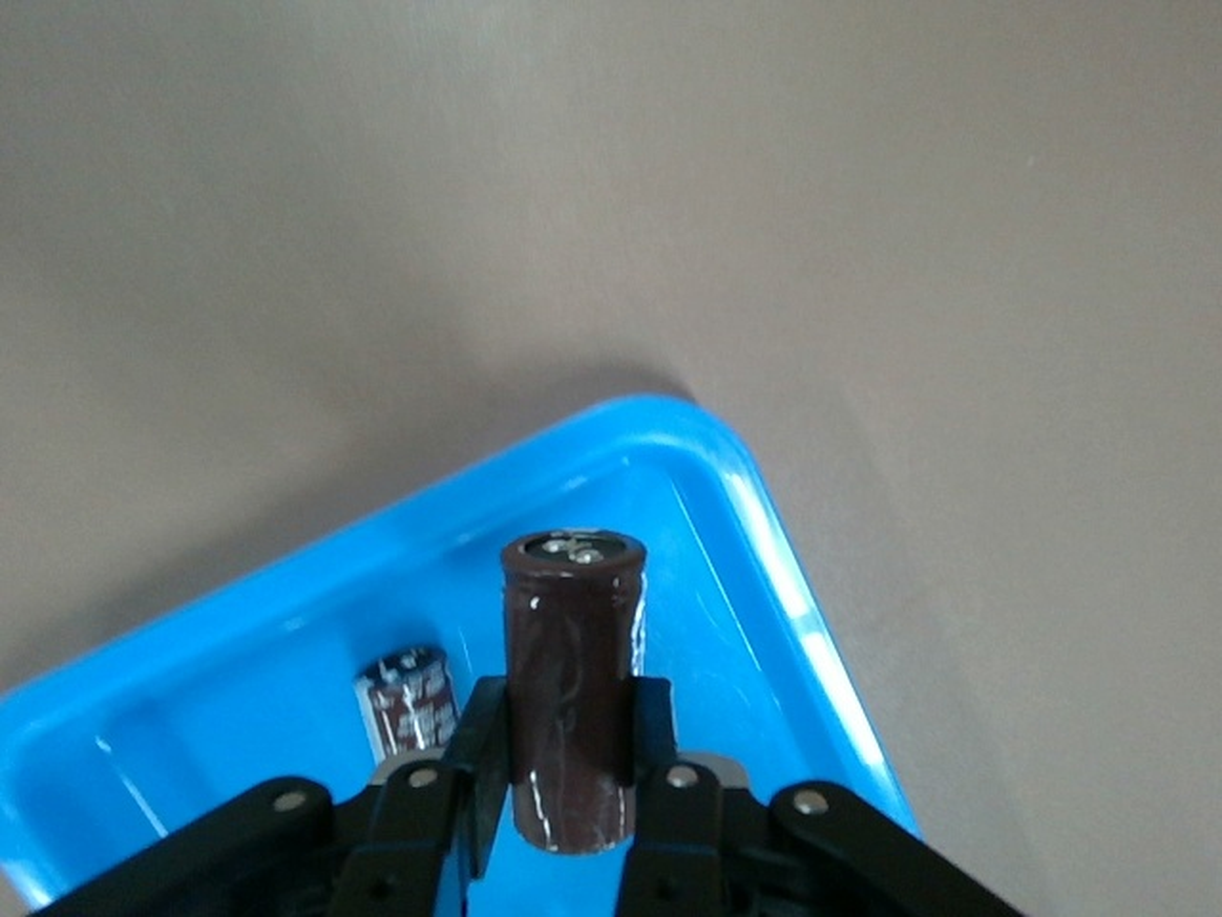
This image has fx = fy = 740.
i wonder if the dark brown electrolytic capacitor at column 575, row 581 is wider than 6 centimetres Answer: no
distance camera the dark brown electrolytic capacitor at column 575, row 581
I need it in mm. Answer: 138 millimetres
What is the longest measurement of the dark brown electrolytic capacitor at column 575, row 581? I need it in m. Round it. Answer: 0.06 metres
